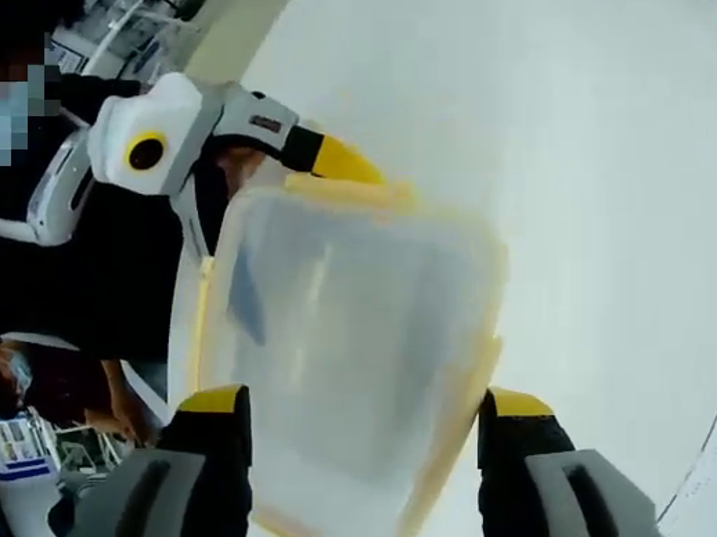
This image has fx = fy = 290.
### Find the distance between the spot at (353, 36) and the spot at (306, 97). Measure in cm. A rough figure will do.
9 cm

### The spot at (468, 278) vs the spot at (188, 139): is the first one nearer the camera?
Nope

### Camera-to-spot at (494, 222) range, in cm? A rough figure will do.
17 cm

### Between the spot at (379, 442) and the spot at (353, 36), what's closest to the camera?
The spot at (379, 442)

